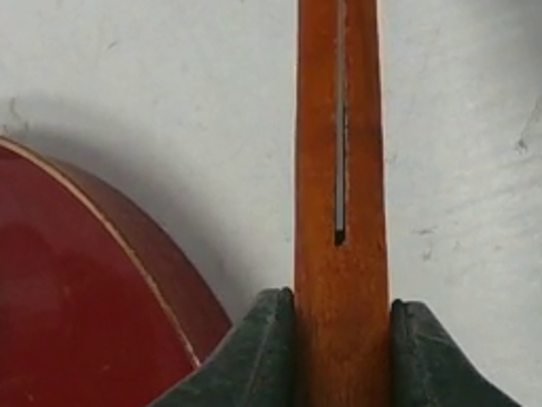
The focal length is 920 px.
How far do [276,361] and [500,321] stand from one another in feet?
0.359

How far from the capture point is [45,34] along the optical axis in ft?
1.059

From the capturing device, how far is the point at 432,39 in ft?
0.713

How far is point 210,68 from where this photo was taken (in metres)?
0.269

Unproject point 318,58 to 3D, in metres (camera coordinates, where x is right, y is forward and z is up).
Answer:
(0.008, 0.153, 0.024)

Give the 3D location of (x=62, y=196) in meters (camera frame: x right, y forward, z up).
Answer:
(-0.068, 0.314, 0.002)

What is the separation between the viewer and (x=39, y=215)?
0.325 meters

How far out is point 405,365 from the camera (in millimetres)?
111

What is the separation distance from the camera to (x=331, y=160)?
0.142 m

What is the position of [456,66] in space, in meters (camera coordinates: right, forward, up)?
(0.044, 0.213, 0.032)

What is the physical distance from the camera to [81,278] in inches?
12.25

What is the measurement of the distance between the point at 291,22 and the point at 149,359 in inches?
4.48

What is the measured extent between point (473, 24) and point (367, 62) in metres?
0.066

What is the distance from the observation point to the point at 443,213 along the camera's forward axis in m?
0.217

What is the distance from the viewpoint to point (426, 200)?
220mm
